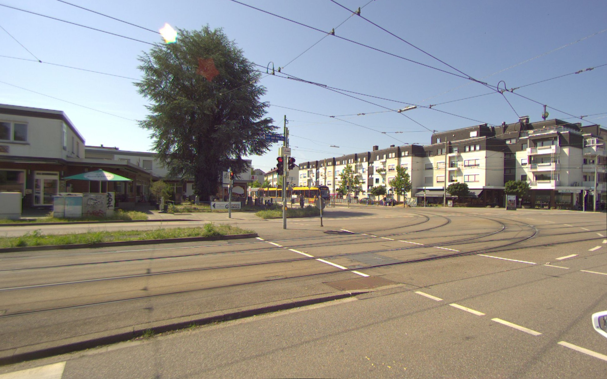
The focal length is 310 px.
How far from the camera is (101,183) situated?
26166 millimetres

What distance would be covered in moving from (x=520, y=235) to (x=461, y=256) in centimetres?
665

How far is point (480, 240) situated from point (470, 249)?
225 cm

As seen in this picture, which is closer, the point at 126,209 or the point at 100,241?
the point at 100,241

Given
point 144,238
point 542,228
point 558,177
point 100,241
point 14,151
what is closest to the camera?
point 100,241

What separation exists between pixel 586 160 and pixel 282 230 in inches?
2504

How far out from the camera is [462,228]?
14.7m

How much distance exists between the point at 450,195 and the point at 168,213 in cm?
5939

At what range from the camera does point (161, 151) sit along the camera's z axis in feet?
104

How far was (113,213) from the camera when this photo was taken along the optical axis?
733 inches

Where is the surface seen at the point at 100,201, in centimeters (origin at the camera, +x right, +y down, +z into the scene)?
(-1220, 53, 1850)

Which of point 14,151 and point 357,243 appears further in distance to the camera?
point 14,151

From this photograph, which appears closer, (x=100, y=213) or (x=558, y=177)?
(x=100, y=213)

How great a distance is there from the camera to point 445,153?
63.0 metres

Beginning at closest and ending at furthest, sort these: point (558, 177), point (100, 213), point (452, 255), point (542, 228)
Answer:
point (452, 255) < point (542, 228) < point (100, 213) < point (558, 177)

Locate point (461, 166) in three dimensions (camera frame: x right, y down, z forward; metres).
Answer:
(30.25, -4.71, 60.45)

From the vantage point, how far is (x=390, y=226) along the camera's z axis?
15156 millimetres

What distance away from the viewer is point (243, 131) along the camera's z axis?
3119cm

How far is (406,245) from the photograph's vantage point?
956 cm

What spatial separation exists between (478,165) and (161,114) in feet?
176

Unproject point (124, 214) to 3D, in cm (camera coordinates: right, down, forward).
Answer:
(-1095, 135, 1876)

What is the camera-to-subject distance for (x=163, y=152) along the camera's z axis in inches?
1265

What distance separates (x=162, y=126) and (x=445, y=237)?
27.6 metres
